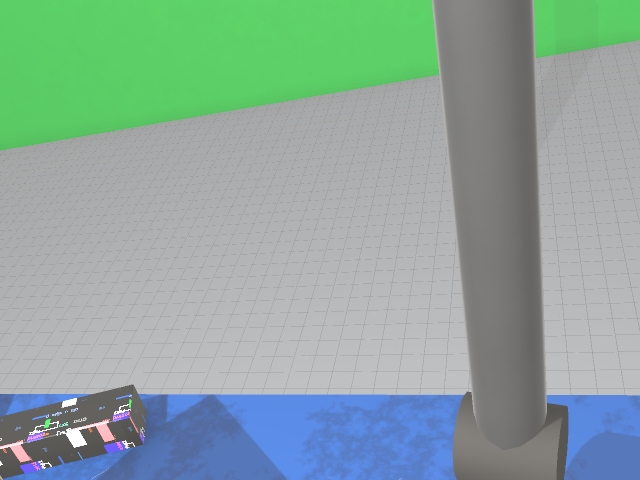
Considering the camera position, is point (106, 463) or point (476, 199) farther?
point (106, 463)

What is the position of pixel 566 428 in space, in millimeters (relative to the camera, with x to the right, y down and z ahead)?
(162, 124, 497)

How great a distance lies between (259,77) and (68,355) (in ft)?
4.92

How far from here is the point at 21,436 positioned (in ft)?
2.34

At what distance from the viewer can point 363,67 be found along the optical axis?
3.10 meters

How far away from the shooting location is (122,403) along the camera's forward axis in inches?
28.37

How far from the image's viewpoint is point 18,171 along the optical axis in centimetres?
319.7

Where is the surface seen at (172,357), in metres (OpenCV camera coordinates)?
(-0.396, 0.316, 2.032)

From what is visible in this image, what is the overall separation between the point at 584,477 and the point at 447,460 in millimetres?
110

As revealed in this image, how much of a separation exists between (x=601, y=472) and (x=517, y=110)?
14.68 inches

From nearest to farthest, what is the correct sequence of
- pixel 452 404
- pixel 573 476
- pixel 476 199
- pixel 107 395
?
pixel 476 199 → pixel 573 476 → pixel 452 404 → pixel 107 395

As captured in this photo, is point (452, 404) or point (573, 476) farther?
point (452, 404)

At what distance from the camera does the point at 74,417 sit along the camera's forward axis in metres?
0.72

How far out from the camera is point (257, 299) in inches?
84.93

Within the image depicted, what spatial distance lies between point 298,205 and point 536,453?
207.9 centimetres

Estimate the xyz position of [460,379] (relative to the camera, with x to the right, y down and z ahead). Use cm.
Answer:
(32.7, 32.4, 175.8)

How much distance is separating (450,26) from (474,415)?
0.26 meters

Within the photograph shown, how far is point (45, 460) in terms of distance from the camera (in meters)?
0.72

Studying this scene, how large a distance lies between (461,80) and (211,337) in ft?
5.86

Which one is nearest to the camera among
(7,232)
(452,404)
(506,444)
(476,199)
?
(476,199)

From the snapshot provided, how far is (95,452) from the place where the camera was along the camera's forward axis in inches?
28.52

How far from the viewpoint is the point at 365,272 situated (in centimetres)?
215.4
